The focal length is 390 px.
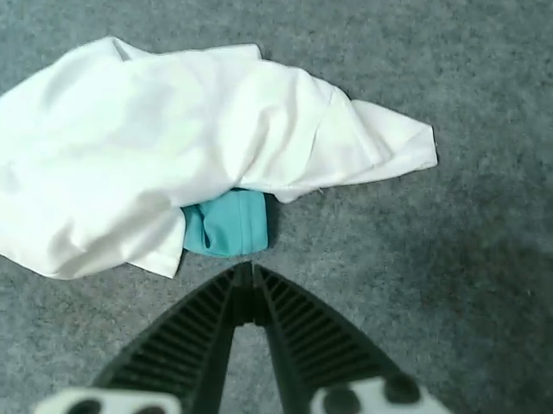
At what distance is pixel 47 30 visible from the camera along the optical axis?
0.34 metres

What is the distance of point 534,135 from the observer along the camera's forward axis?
26.7 cm

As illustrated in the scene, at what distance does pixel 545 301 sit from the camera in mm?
243

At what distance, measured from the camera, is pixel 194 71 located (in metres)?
0.27

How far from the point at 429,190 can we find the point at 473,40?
0.12 m

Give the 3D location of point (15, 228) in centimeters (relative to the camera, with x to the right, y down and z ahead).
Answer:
(-15.4, 1.2, 23.2)

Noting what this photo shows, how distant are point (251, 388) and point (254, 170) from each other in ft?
0.47

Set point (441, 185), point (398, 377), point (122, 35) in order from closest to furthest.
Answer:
1. point (398, 377)
2. point (441, 185)
3. point (122, 35)

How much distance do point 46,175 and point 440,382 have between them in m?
0.27

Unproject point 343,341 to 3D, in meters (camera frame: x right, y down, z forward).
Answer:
(0.016, 0.032, 0.093)

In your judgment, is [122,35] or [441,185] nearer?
[441,185]

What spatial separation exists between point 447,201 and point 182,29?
24.9 cm

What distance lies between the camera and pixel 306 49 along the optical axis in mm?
306

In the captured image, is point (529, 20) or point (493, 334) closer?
point (493, 334)

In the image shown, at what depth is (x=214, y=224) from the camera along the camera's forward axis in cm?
26.8

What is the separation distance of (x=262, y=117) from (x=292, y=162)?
0.04 m

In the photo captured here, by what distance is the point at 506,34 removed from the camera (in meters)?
0.29

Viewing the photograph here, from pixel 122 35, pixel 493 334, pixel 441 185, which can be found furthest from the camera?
pixel 122 35

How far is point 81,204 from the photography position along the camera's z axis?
229 mm

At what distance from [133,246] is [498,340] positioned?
0.24 m

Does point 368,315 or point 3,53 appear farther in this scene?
point 3,53

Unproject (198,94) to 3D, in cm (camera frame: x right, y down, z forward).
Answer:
(-5.1, -7.7, 26.2)

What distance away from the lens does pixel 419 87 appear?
286 millimetres
